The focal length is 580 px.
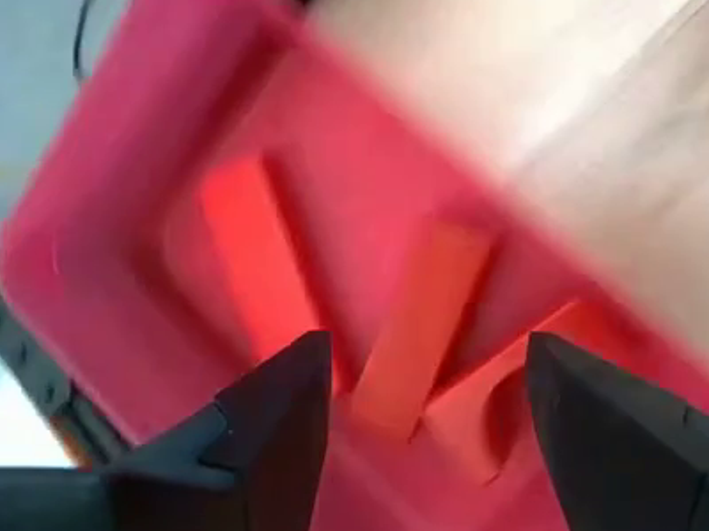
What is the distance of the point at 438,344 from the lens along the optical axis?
0.192 meters

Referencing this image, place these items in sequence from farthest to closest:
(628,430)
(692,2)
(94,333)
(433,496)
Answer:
(433,496) > (94,333) > (692,2) > (628,430)

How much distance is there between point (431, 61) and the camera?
0.194 metres

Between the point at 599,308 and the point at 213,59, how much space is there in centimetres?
14.8

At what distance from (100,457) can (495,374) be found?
0.170 m

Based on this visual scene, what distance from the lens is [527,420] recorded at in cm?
19.6

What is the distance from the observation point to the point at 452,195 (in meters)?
0.195

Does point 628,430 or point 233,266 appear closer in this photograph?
point 628,430

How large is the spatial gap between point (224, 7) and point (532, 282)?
5.11 inches

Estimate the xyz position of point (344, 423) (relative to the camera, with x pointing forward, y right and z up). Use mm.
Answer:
(223, -3, -61)

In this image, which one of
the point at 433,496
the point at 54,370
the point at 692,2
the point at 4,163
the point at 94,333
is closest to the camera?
the point at 692,2

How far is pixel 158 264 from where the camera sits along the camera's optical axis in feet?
0.766

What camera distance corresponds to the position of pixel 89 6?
50.79 inches

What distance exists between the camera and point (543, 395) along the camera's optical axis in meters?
0.096

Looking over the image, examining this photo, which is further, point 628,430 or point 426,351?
point 426,351

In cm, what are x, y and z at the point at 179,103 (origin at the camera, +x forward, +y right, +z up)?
(19.8, -5.9, 5.5)

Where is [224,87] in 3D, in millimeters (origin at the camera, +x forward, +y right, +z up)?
(205, -46, 63)

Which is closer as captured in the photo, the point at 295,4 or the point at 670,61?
the point at 670,61

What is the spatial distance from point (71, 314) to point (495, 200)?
0.478 ft

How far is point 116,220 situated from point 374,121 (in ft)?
0.337

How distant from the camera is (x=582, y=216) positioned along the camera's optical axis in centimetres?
18.2

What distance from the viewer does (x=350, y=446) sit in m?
0.225

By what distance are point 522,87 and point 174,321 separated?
152 mm
